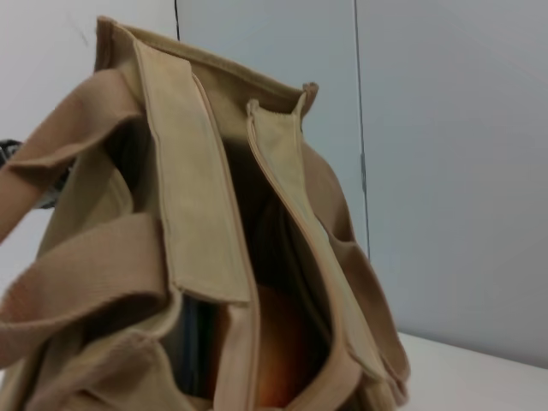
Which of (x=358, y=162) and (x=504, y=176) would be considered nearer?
(x=504, y=176)

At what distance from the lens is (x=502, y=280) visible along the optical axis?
1.797 feet

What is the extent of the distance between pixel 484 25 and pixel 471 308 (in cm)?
30.0

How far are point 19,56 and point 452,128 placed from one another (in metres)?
0.570

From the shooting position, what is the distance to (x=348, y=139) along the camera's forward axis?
63.5 centimetres

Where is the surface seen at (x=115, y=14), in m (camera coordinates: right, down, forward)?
(-0.250, -0.291, 0.794)

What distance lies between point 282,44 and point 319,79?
81mm

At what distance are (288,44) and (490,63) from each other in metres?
0.273

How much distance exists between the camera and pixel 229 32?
30.02 inches

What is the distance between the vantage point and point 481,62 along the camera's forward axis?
49.1 centimetres

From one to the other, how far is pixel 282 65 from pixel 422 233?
0.285 m

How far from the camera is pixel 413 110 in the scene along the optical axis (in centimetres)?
56.1

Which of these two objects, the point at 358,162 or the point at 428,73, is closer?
the point at 428,73

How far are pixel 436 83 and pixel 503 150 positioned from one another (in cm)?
9.5

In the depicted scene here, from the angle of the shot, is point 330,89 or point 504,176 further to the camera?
point 330,89

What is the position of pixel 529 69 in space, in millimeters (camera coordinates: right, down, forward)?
(219, -120, 459)

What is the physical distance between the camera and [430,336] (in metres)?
0.632

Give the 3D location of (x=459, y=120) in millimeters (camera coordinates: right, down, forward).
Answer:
(180, -87, 524)

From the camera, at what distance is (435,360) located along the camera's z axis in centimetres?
57.7

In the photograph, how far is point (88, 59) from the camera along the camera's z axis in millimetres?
773

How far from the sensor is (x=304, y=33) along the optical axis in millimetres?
651
